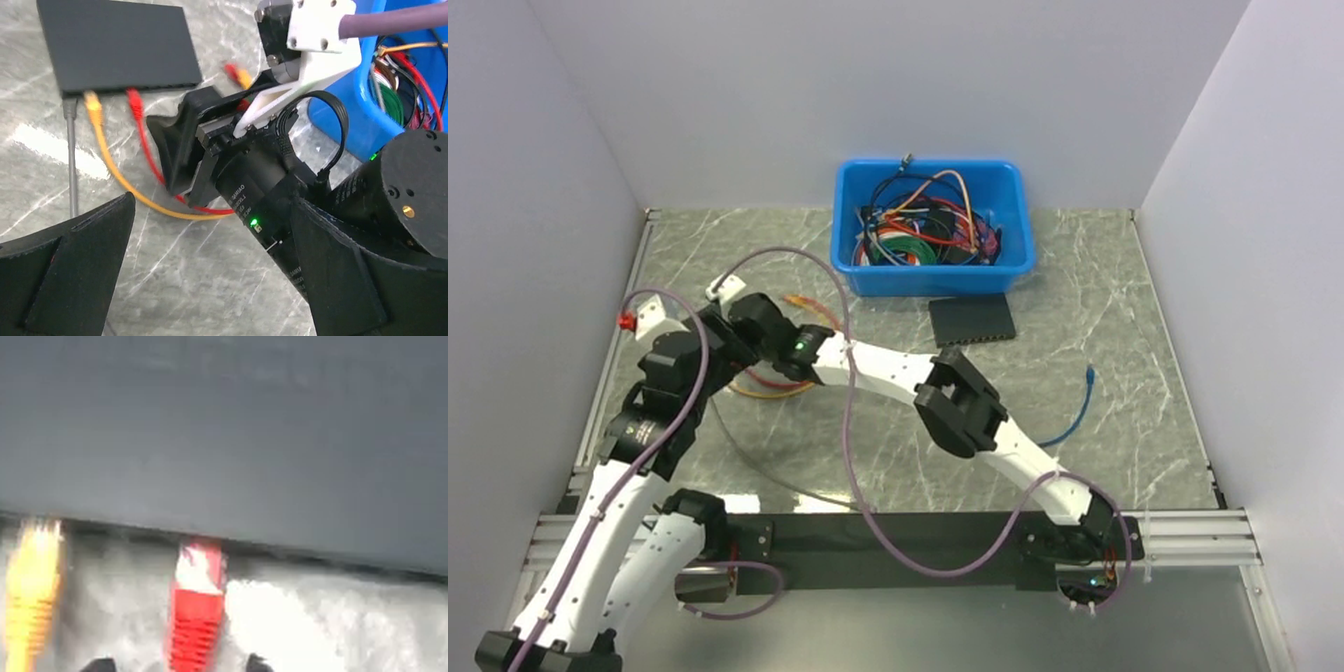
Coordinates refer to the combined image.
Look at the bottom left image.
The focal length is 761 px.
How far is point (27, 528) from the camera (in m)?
0.21
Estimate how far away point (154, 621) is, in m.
0.22
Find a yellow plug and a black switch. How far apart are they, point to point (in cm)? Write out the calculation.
Yellow plug: at (31, 580), depth ≈ 20.7 cm
Black switch: at (268, 381), depth ≈ 21.2 cm
Difference across the image ≈ 8.6 cm
Depth difference = 21.2 - 20.7 = 0.5 cm
Total distance = √(difference across the image² + depth difference²) = √(8.6² + 0.5²) = 8.6 cm
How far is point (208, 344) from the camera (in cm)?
21.5
